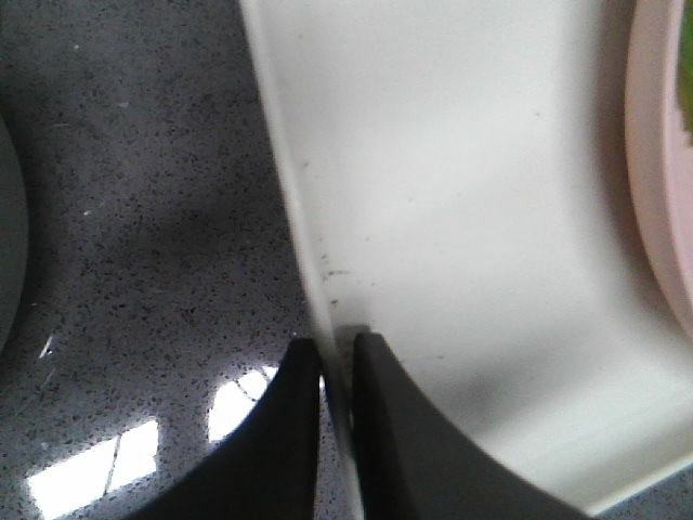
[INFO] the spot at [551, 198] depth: 14 cm
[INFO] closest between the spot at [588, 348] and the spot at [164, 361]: the spot at [588, 348]
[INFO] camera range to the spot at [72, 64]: 25 cm
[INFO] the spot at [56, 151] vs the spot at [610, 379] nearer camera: the spot at [610, 379]
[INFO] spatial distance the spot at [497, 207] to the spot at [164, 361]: 18 cm
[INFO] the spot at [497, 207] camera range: 13 cm
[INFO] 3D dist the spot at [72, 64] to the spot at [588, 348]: 24 cm
